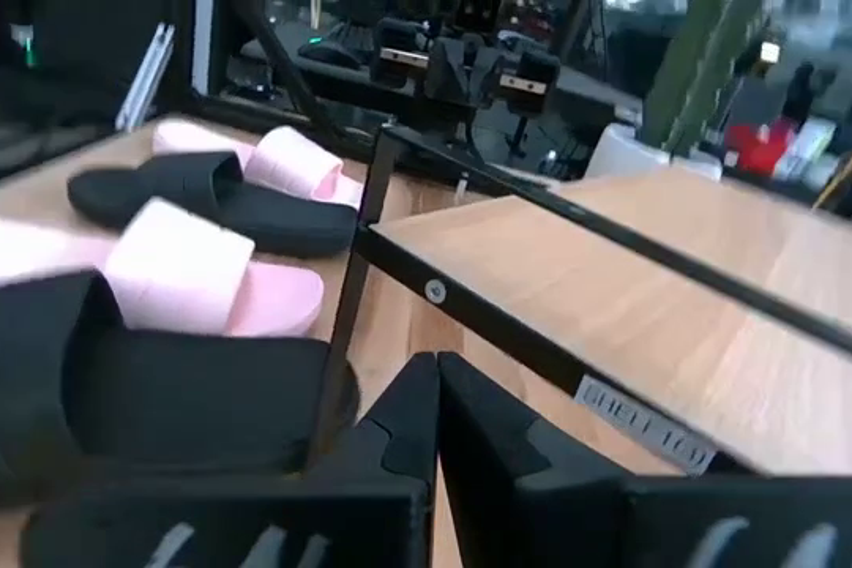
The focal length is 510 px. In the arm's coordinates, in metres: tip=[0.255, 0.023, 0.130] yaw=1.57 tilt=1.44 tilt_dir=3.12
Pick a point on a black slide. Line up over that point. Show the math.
Black slide: pixel (297, 227)
Going straight down, the gripper lands at: (432, 403)
Gap right in the image ≈ -0.072 m
Gap up in the image ≈ 0.320 m
Image right, in the arm's axes = (cos(yaw), sin(yaw)) = (cos(1.57), sin(1.57)) = (0.001, 1.000)
Image up, in the arm's axes = (-sin(yaw), cos(yaw)) = (-1.000, 0.001)
Move = gap right × image right + gap up × image up = -0.072 × (0.001, 1.000) + 0.320 × (-1.000, 0.001) = (-0.320, -0.072) m
Target = tip + move = (0.255, 0.023) + (-0.320, -0.072) = (-0.065, -0.049) m
Distance to move = √((-0.320)² + (-0.072)²) = 0.328 m
Lined up to begin with (within 0.02 m)? 0.328 ≥ 0.02, so no
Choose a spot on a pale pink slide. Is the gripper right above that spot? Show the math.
Pale pink slide: pixel (286, 164)
Going straight down, the gripper lands at: (432, 403)
Gap right in the image ≈ -0.102 m
Gap up in the image ≈ 0.413 m
Image right, in the arm's axes = (cos(yaw), sin(yaw)) = (cos(1.57), sin(1.57)) = (0.001, 1.000)
Image up, in the arm's axes = (-sin(yaw), cos(yaw)) = (-1.000, 0.001)
Move = gap right × image right + gap up × image up = -0.102 × (0.001, 1.000) + 0.413 × (-1.000, 0.001) = (-0.413, -0.102) m
Target = tip + move = (0.255, 0.023) + (-0.413, -0.102) = (-0.158, -0.079) m
Distance to move = √((-0.413)² + (-0.102)²) = 0.425 m
Lined up (within 0.02 m)? 0.425 ≥ 0.02, so no
